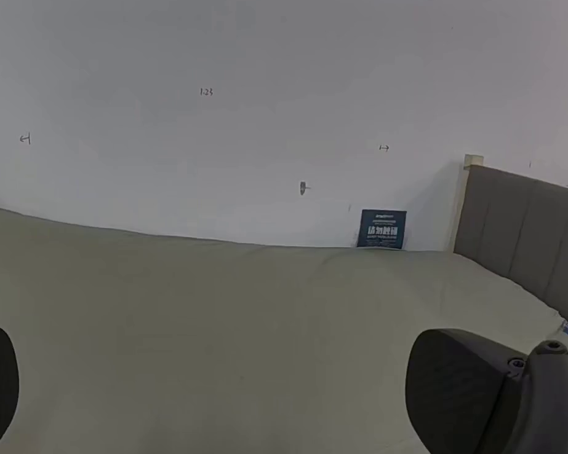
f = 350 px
The real-world distance between the surface at x=397, y=20 and the surface at x=180, y=147 is approximately 861 mm.
The range from the camera to the surface at x=418, y=359 is 94 mm.
The surface at x=502, y=139 appears at a camera distance of 1224 mm.
Of the surface at x=180, y=147 and the surface at x=504, y=146, nearest the camera position is the surface at x=180, y=147.
The estimated depth of the surface at x=170, y=315 from the camera is 644 mm.
Relative to the camera, the surface at x=384, y=11 sits at a depth of 1014 mm.
